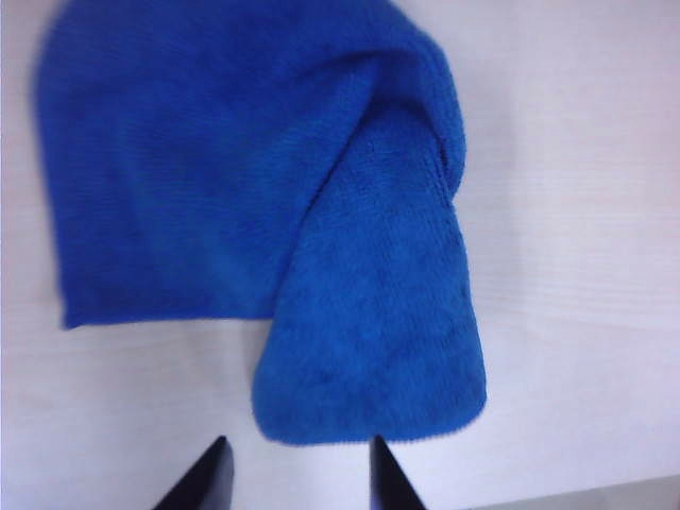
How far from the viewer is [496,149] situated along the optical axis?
0.220m

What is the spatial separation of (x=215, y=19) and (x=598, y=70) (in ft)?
0.543

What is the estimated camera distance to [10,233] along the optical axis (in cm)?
20.3

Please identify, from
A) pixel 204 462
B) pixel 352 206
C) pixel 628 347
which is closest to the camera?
pixel 204 462

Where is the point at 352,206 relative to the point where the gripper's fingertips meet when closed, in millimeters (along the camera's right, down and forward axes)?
(11, -54, 80)

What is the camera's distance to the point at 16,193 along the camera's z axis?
0.199m

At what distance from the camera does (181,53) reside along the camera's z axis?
0.182 meters

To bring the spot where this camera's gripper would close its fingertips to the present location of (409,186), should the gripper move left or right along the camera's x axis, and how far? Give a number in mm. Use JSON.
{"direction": "right", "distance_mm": 32}

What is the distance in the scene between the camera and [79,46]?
0.593 feet

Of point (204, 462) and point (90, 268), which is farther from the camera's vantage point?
point (90, 268)

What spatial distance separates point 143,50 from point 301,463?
0.205m

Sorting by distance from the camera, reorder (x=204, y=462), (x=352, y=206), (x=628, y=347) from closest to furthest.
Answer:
(x=204, y=462)
(x=352, y=206)
(x=628, y=347)

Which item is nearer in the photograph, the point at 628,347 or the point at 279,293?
the point at 279,293

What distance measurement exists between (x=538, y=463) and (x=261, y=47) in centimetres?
25.7

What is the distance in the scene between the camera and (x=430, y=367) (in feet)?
0.621

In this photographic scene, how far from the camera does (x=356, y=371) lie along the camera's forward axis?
18.9 cm

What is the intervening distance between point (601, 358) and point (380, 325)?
0.147 metres

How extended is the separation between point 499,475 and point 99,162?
0.841 feet

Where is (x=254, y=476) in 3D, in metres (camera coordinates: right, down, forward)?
(-0.047, 0.115, 0.251)

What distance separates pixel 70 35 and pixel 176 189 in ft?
0.223

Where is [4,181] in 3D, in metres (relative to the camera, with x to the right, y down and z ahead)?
(-0.139, -0.029, 0.197)

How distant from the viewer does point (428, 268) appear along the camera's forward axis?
0.181 m

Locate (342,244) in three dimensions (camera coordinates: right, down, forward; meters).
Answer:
(-0.001, -0.003, 0.176)

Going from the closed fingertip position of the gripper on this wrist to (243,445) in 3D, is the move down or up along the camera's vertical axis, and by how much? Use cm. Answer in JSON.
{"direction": "down", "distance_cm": 6.0}

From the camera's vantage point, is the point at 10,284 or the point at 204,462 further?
the point at 10,284

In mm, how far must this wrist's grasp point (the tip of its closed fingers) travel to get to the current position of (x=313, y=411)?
110

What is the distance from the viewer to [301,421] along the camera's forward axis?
0.207 meters
